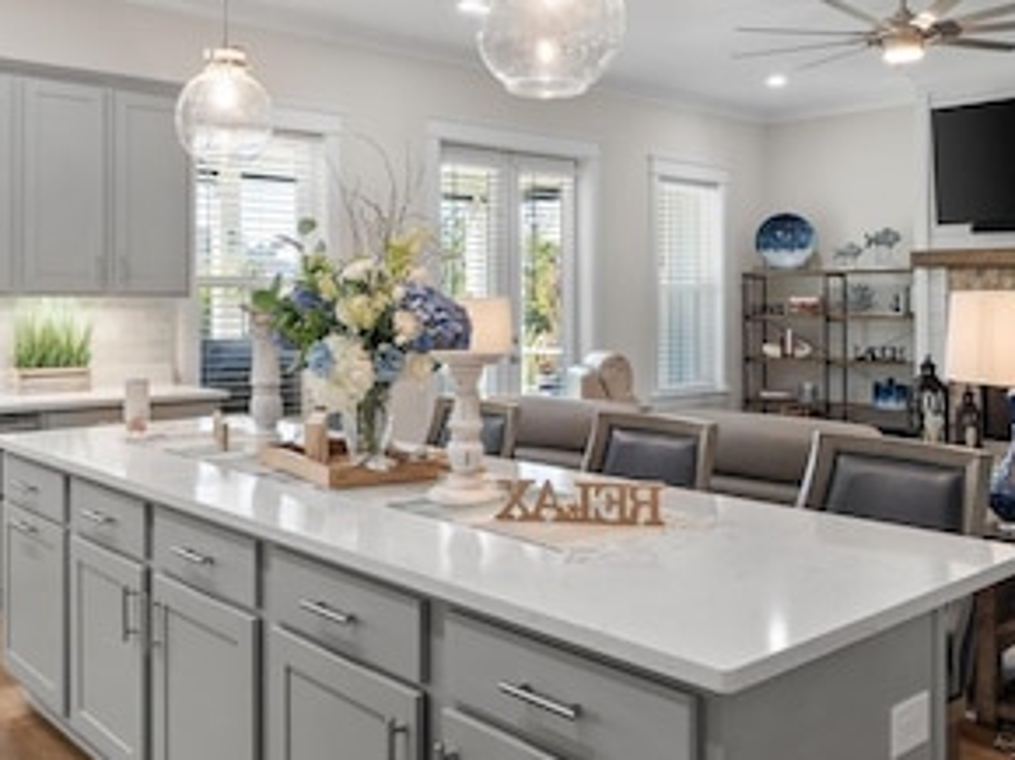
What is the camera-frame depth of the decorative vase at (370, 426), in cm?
286.7
